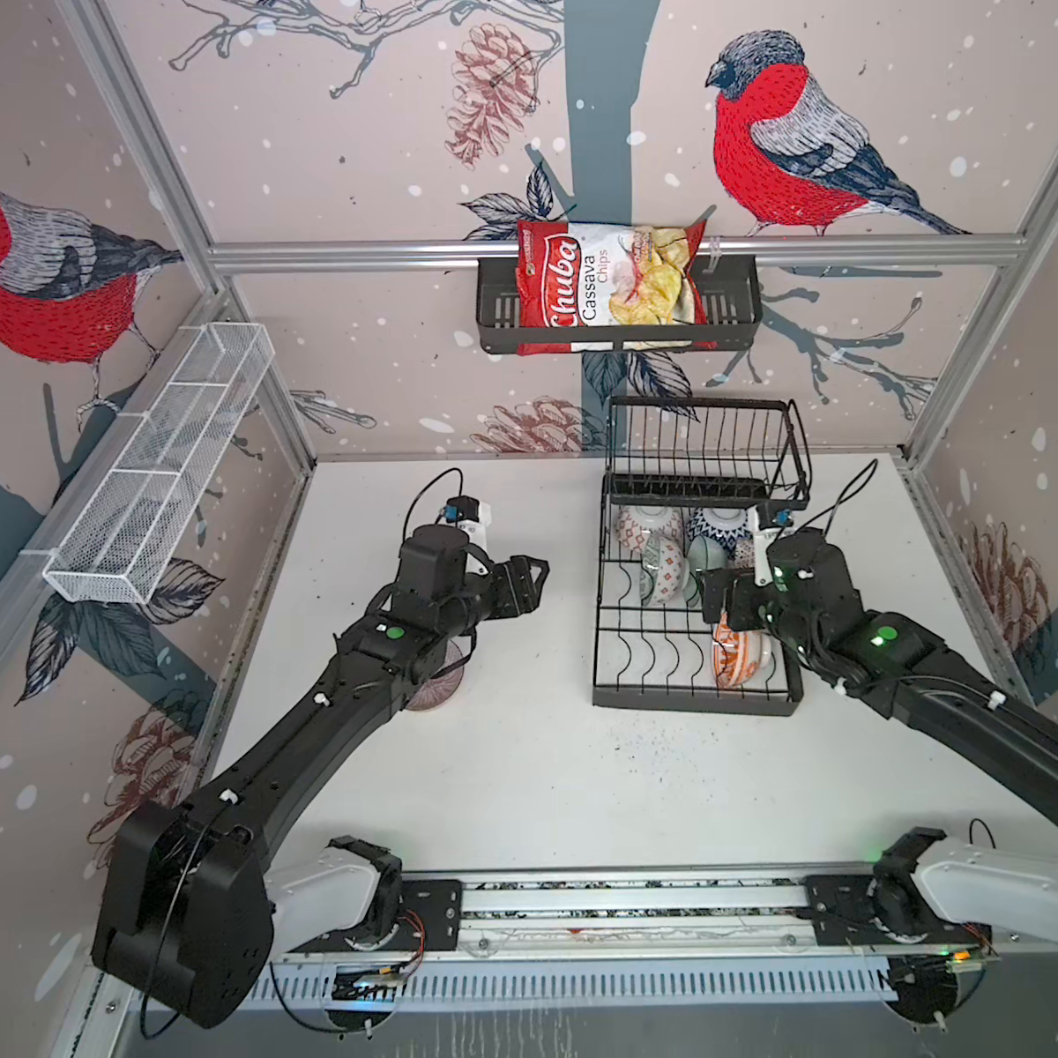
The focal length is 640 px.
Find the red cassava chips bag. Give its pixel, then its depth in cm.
(580, 288), 88.3 cm
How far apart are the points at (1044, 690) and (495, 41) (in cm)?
115.9
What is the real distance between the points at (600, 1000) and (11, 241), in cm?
101.1
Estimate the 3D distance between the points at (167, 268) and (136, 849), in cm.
78.7
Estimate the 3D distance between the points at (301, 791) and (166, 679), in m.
0.464
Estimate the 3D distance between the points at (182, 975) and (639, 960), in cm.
50.3
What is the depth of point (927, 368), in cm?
112.8
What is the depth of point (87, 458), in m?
0.728
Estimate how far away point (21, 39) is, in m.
0.678
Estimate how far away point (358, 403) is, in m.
1.193
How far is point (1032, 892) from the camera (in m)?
0.523
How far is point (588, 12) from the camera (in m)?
0.759
